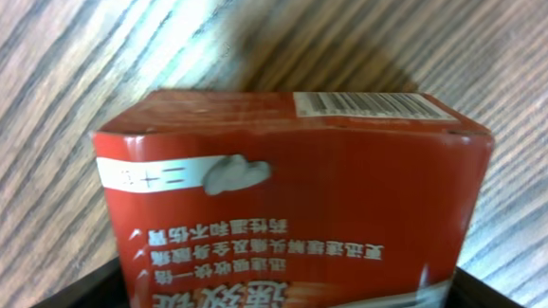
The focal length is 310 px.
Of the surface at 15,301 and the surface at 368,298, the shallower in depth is the surface at 368,298.
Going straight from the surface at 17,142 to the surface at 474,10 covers 0.12 meters.
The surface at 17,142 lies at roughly 0.09 meters from the camera.
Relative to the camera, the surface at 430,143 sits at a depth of 0.05 meters.
